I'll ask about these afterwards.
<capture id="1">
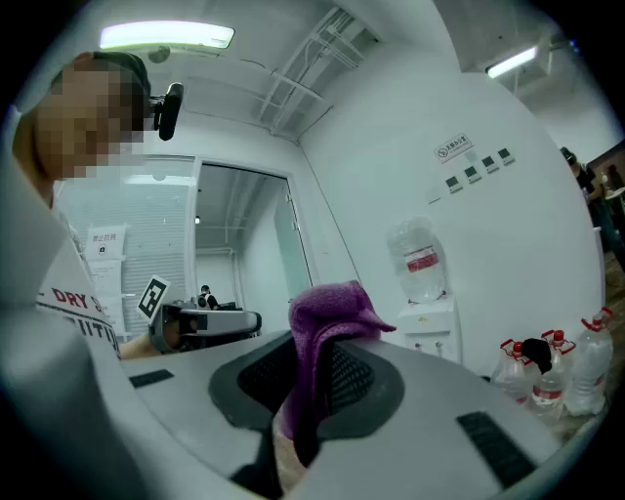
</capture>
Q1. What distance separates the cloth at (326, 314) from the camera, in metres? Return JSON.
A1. {"answer_m": 0.09}

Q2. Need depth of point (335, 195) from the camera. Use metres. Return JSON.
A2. {"answer_m": 1.39}

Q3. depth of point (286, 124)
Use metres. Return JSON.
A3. {"answer_m": 1.78}

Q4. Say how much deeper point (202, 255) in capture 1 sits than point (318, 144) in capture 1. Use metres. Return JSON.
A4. {"answer_m": 2.34}

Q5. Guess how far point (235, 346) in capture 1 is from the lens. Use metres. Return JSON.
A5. {"answer_m": 0.07}

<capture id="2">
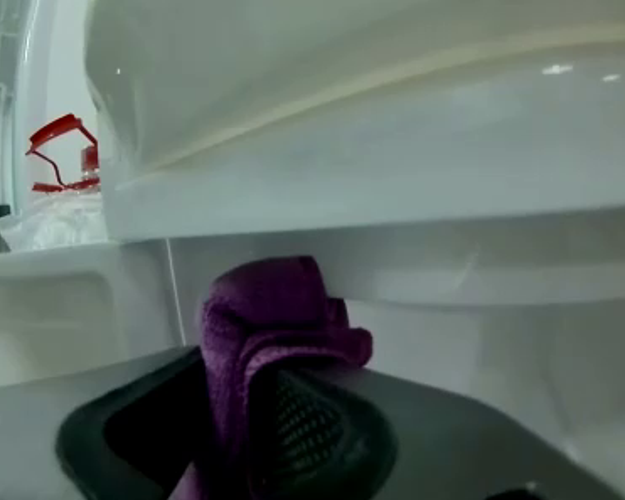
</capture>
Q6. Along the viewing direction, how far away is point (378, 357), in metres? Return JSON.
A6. {"answer_m": 0.26}

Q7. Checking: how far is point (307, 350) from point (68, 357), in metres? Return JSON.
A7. {"answer_m": 0.18}

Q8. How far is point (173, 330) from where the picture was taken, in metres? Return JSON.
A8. {"answer_m": 0.13}

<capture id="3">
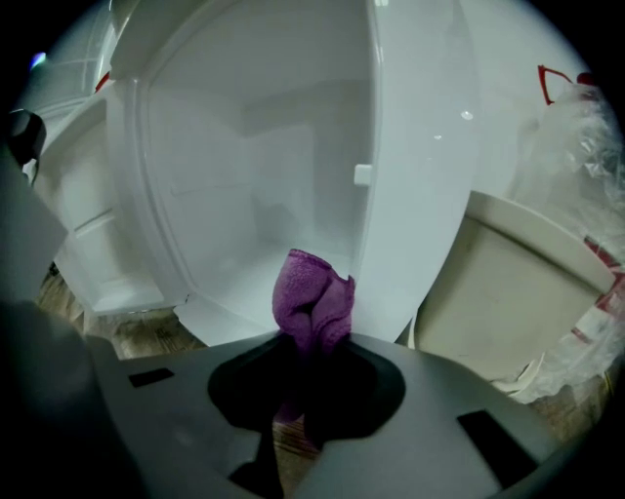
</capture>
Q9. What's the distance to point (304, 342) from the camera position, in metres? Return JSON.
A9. {"answer_m": 0.09}

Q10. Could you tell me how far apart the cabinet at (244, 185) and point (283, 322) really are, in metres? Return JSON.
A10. {"answer_m": 0.25}

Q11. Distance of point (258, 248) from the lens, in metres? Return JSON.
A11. {"answer_m": 0.29}

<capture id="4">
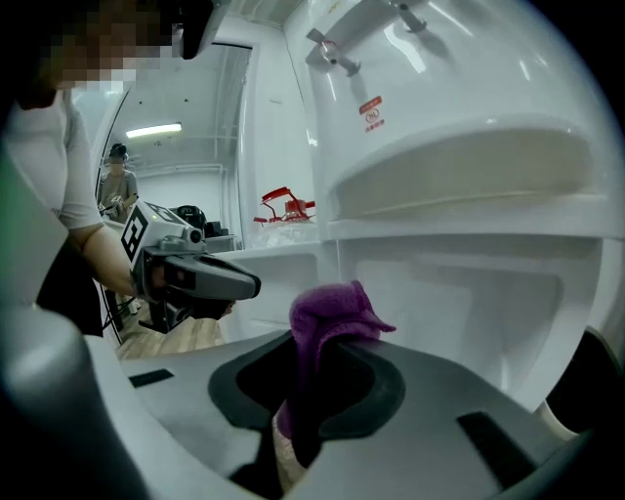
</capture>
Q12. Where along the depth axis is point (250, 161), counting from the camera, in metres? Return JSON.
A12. {"answer_m": 0.74}

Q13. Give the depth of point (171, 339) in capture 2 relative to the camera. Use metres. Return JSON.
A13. {"answer_m": 0.13}

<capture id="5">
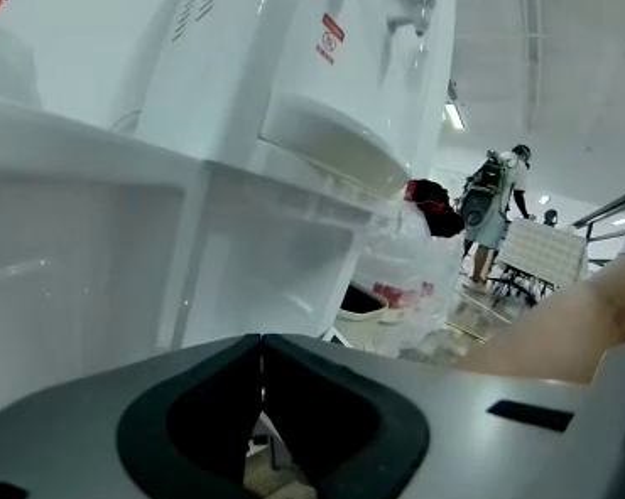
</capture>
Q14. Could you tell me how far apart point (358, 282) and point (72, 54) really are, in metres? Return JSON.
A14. {"answer_m": 0.69}

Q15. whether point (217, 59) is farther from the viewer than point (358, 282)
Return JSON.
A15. {"answer": false}

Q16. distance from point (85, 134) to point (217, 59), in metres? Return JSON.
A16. {"answer_m": 0.13}

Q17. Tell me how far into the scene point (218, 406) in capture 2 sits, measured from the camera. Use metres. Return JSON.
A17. {"answer_m": 0.09}

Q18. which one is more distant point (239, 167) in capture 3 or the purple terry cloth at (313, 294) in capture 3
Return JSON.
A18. {"answer": "point (239, 167) in capture 3"}

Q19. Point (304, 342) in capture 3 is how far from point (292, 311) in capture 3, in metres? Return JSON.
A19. {"answer_m": 0.02}

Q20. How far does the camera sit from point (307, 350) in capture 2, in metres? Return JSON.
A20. {"answer_m": 0.09}

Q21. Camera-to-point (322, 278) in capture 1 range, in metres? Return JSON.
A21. {"answer_m": 1.34}

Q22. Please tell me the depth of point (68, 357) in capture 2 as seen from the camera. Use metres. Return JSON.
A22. {"answer_m": 0.13}

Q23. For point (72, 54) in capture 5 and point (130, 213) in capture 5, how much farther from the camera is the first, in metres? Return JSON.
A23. {"answer_m": 0.08}

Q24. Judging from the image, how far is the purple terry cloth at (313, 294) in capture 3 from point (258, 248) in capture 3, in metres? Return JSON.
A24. {"answer_m": 0.23}

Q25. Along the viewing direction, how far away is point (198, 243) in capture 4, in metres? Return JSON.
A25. {"answer_m": 0.16}

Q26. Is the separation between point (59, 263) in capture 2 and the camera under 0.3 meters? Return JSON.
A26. {"answer": true}

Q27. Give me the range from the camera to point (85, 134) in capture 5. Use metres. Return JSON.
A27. {"answer_m": 0.05}

